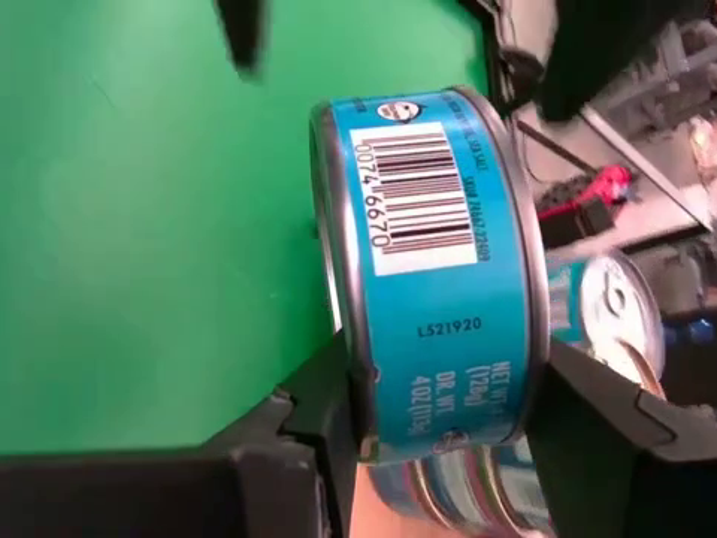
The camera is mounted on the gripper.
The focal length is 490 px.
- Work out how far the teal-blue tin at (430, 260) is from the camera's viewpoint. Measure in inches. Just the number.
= 3.1
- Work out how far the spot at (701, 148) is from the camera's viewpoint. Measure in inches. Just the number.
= 142.5
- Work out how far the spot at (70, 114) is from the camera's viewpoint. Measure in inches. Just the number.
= 10.3
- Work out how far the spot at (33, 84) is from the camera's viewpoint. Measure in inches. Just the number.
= 10.0
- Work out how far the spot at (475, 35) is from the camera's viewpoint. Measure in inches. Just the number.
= 22.0
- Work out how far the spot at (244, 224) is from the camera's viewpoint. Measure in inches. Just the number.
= 12.1
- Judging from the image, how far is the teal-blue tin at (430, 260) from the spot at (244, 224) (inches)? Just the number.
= 9.6
